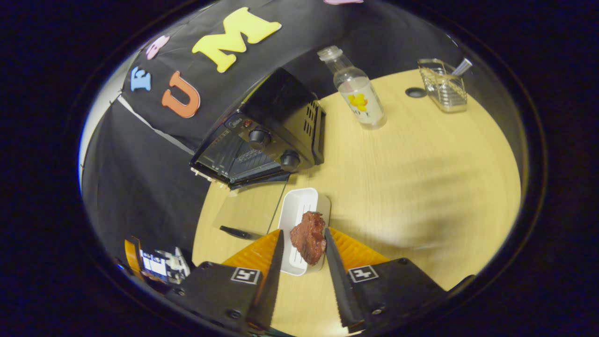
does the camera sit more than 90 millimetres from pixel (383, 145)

Yes.

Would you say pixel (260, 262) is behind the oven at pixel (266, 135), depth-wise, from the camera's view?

No.

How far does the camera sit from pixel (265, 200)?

34.9 centimetres.

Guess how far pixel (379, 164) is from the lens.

21.3 centimetres.

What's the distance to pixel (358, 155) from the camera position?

25.0 centimetres.

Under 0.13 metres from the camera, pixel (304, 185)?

No.

